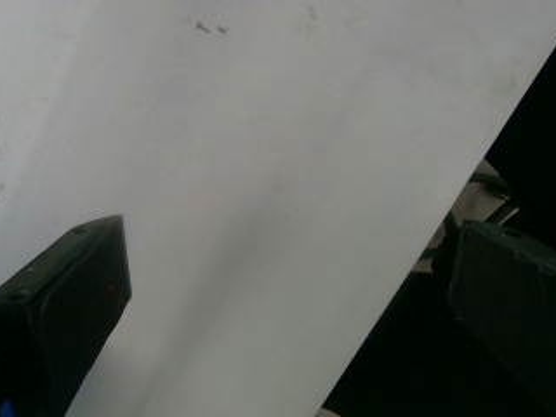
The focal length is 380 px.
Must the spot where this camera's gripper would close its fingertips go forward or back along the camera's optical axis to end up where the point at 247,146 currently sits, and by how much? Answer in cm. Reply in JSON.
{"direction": "forward", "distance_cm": 11.2}

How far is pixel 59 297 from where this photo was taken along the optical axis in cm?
6.2

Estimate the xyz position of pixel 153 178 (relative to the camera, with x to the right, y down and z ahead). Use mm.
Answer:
(-74, -18, 219)

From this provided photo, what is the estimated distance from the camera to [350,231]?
0.811ft

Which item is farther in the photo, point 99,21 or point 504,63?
point 504,63

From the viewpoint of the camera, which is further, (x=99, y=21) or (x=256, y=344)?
(x=256, y=344)

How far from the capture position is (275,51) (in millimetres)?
218

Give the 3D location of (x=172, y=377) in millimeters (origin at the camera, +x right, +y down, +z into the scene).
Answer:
(-70, 113, 245)

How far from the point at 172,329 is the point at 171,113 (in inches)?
5.33

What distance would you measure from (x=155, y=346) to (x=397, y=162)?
0.195m

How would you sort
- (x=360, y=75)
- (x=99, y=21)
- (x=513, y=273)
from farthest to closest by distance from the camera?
1. (x=360, y=75)
2. (x=99, y=21)
3. (x=513, y=273)

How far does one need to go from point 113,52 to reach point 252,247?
0.138 metres

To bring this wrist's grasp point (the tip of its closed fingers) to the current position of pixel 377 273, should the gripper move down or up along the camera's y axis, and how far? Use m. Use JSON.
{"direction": "down", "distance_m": 0.036}

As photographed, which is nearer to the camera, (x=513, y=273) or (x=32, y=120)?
(x=513, y=273)

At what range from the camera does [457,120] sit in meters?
0.245

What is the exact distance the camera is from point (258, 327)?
0.249 metres

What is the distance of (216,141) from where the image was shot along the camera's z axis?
222mm

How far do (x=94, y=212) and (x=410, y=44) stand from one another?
0.700 feet

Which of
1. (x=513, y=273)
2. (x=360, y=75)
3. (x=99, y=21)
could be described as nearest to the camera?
(x=513, y=273)

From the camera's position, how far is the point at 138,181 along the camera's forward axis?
0.714ft

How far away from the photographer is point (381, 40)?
228 millimetres

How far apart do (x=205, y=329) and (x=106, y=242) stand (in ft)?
0.586

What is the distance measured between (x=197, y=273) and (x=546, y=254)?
0.192 metres

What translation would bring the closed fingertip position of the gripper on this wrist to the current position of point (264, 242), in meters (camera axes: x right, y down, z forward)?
(-0.010, 0.014, 0.125)

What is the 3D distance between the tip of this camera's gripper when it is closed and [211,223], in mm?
124

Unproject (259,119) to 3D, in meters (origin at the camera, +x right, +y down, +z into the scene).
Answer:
(-0.011, -0.053, 0.224)

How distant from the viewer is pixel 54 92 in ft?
0.656
